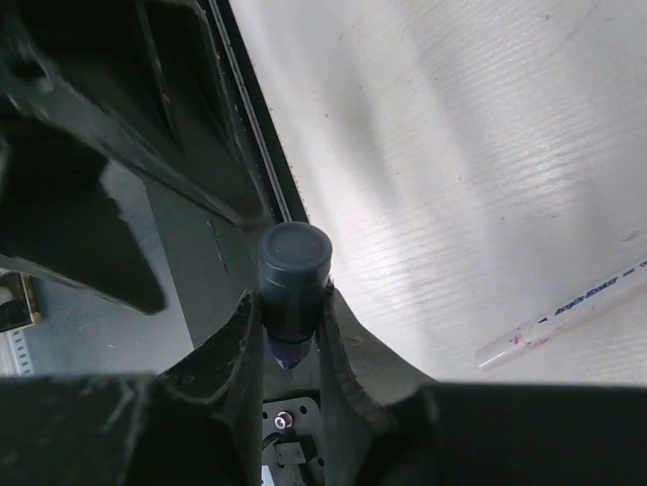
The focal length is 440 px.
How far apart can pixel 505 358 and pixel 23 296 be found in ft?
1.79

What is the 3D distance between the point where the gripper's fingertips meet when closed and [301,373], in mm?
197

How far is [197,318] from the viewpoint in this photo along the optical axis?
0.38m

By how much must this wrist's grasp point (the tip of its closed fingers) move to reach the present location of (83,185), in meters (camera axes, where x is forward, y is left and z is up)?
(0.067, 0.113, 0.048)

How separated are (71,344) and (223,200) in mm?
454

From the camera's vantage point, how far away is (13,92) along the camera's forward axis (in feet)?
0.38

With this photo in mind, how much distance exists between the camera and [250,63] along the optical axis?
1.049 ft

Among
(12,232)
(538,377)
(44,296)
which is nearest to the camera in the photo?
(12,232)

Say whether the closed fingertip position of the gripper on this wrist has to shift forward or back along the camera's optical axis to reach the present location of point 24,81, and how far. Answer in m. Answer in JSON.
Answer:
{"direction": "back", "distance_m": 0.035}

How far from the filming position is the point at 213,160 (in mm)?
147

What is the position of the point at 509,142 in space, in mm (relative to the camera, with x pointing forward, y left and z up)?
(240, -99, 54)

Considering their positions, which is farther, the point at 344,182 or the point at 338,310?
the point at 344,182

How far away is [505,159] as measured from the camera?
0.792 feet

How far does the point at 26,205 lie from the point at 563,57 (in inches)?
10.60

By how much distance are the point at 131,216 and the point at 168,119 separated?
29.7 centimetres

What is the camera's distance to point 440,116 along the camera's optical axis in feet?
0.84

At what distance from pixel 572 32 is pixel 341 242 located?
0.555 feet

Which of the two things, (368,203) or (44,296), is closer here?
(368,203)

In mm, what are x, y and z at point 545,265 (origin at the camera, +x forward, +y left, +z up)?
(237, -117, -12)

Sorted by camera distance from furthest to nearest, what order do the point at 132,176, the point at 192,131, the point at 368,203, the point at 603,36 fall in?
the point at 132,176
the point at 368,203
the point at 603,36
the point at 192,131

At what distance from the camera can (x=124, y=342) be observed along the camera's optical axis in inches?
17.15

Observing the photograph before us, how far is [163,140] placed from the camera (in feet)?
0.45

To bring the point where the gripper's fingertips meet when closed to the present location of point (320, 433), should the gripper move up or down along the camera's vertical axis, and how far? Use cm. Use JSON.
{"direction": "down", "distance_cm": 2.5}

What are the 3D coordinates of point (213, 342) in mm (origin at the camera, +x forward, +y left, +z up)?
(95, 24, -22)

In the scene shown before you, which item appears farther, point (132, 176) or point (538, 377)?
point (132, 176)

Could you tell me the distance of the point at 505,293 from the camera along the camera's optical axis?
0.814 feet

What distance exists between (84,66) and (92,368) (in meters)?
0.44
